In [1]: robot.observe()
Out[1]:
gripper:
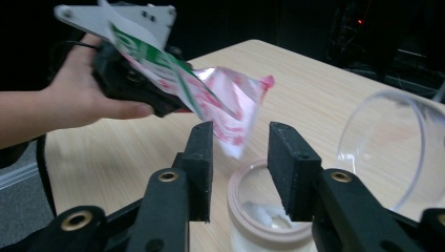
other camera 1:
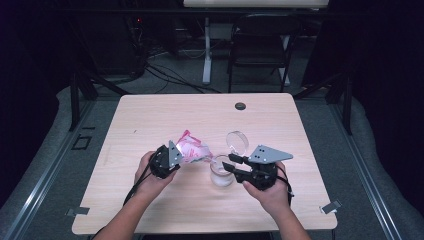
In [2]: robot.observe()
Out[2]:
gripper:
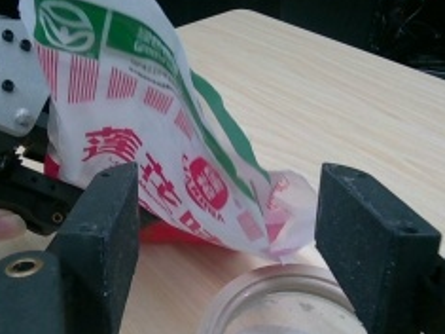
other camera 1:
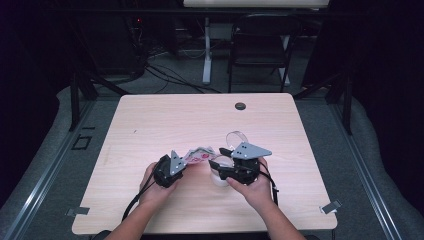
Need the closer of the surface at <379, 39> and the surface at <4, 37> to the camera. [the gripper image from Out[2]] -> the surface at <4, 37>
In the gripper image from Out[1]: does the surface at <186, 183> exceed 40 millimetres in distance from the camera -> yes
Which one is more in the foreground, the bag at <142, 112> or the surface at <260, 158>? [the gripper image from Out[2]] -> the bag at <142, 112>
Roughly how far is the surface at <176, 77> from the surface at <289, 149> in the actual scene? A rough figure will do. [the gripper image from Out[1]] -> approx. 133 millimetres
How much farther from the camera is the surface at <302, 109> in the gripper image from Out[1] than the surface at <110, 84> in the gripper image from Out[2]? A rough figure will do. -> 279 millimetres
